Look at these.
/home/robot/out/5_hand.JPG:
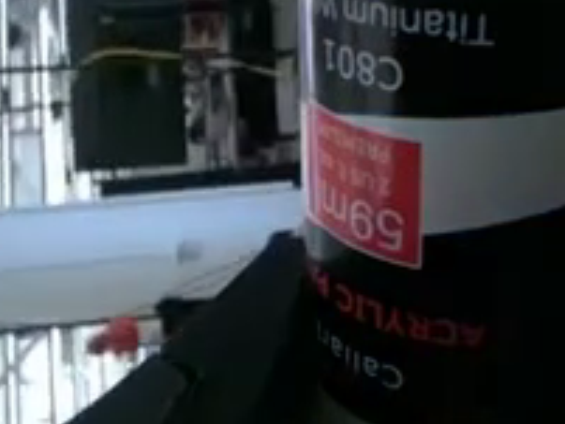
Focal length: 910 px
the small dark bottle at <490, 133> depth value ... 6.1 centimetres
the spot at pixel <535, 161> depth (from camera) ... 6.2 centimetres
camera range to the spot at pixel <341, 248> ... 7.1 centimetres
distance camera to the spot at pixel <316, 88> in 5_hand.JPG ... 6.7 centimetres
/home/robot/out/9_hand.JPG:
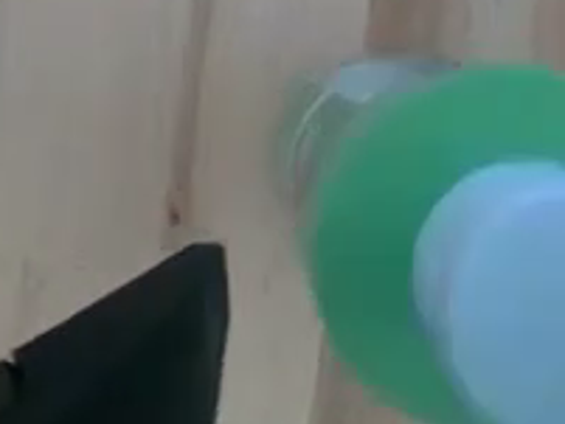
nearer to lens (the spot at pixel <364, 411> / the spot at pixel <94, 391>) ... The spot at pixel <94, 391>
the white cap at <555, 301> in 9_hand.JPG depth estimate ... 8.8 centimetres
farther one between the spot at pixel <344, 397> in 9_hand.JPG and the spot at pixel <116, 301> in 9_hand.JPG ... The spot at pixel <344, 397> in 9_hand.JPG
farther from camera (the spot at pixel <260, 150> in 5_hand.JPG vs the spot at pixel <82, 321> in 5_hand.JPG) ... The spot at pixel <82, 321> in 5_hand.JPG
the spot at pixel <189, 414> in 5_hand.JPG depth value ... 6.8 centimetres
